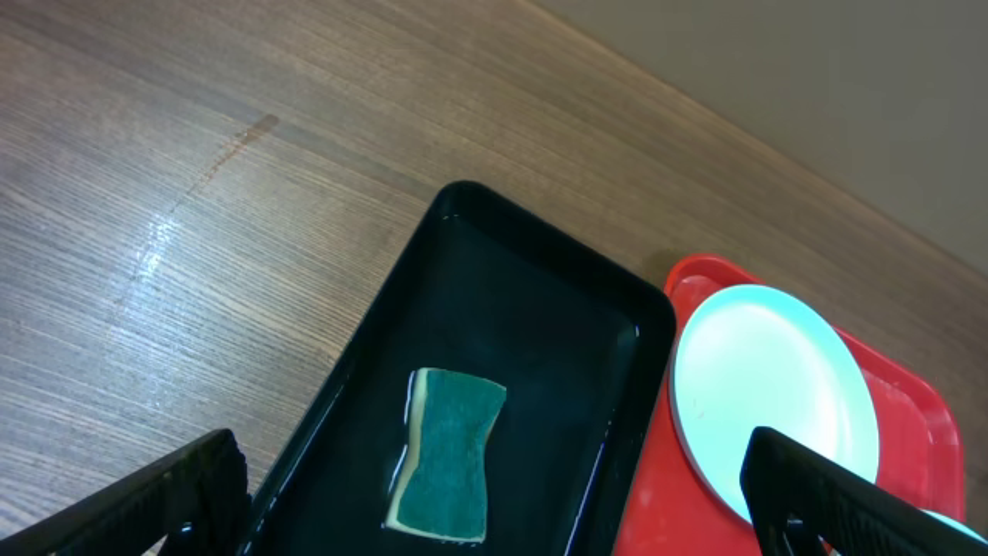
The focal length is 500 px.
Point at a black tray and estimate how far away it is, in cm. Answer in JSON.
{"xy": [505, 306], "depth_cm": 35.1}
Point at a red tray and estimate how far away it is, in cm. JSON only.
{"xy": [676, 522], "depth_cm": 33.7}
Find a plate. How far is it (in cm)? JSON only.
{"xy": [766, 372], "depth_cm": 39.9}
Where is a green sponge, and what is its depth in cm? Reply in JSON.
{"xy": [437, 510], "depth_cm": 26.9}
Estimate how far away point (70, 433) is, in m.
0.255
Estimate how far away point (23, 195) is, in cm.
28.6
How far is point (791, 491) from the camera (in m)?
0.080
